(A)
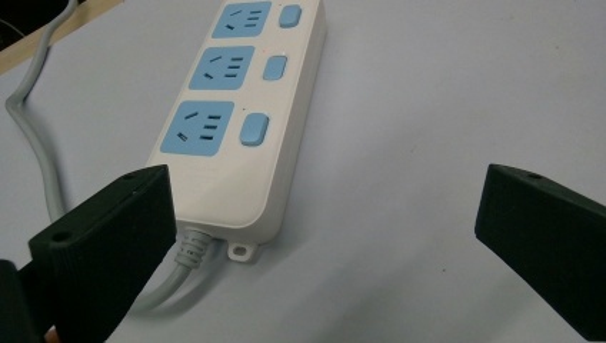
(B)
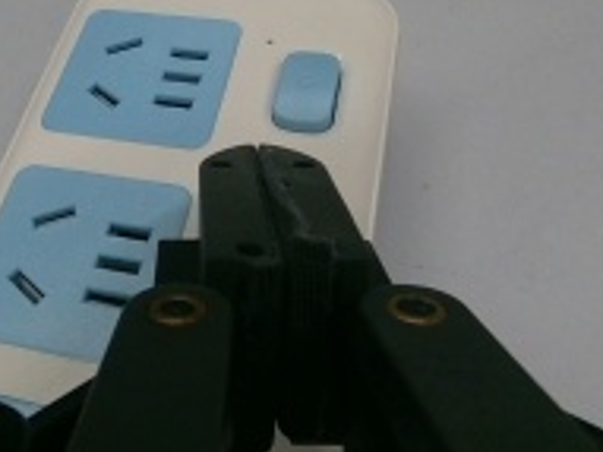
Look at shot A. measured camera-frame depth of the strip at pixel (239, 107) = 16.2 cm.
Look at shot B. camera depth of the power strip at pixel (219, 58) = 13.4 cm.
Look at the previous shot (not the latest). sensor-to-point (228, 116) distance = 16.0 cm.
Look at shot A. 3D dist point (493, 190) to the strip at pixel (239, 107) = 12.1 cm.
